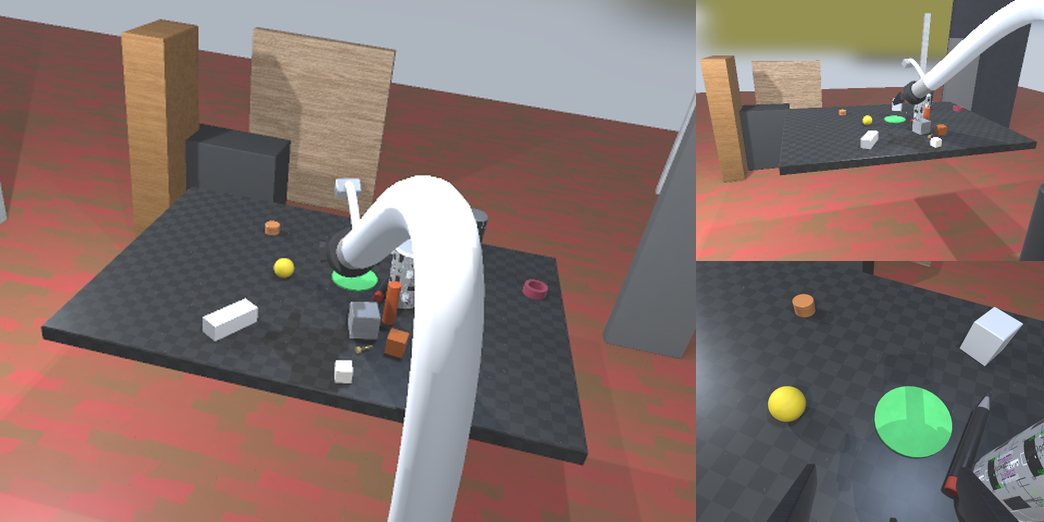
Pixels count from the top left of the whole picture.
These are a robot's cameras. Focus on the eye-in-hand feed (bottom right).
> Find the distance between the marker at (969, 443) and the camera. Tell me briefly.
Approximately 0.243m.
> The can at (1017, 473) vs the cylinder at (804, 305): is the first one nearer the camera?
yep
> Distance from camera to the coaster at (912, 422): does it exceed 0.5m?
nope
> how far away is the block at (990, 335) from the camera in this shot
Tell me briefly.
Close to 0.292m.
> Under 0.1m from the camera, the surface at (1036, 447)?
nope
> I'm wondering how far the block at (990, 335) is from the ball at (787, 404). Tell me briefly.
Close to 0.261m.
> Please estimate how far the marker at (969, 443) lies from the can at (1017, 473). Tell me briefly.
0.080m
